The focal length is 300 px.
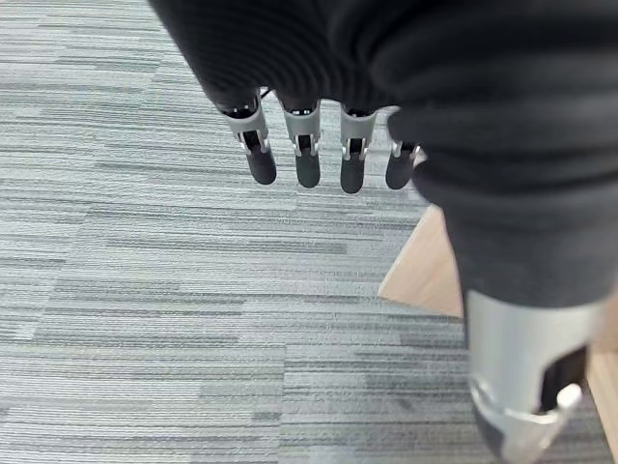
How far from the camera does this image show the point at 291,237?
0.57 m

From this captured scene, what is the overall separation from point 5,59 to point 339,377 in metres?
1.07

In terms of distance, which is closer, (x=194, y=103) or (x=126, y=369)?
(x=126, y=369)

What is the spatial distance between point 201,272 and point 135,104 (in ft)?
1.48

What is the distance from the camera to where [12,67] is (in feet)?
2.34

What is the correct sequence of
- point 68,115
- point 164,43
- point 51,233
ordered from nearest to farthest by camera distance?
point 51,233
point 68,115
point 164,43

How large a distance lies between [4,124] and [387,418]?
944 millimetres

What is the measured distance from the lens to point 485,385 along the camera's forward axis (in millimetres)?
75

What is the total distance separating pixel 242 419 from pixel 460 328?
374 mm

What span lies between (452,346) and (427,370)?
6.0cm

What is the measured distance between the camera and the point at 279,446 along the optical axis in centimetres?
42.6

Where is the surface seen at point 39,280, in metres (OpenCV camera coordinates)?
(-0.452, 0.048, 0.497)

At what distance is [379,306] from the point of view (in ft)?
1.72

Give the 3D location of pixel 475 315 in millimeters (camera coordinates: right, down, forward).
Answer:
(37, 15, 70)

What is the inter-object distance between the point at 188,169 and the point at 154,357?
36.1 centimetres

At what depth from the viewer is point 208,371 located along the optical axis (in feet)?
1.51

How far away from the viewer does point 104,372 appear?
44.8cm

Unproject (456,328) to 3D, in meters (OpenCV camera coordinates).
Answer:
(0.238, 0.130, 0.515)

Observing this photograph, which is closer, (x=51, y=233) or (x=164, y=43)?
(x=51, y=233)

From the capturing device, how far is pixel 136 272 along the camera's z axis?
518mm

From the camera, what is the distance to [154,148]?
63.4 cm

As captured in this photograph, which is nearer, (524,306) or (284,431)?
(524,306)

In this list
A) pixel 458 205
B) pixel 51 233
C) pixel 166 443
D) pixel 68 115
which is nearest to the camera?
pixel 458 205
